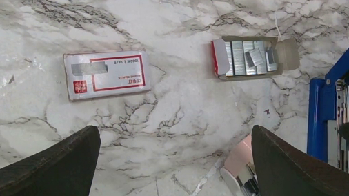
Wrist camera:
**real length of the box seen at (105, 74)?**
6.6 centimeters

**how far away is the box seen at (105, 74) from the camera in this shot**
24.7 centimeters

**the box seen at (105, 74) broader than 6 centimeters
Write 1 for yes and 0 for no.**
0

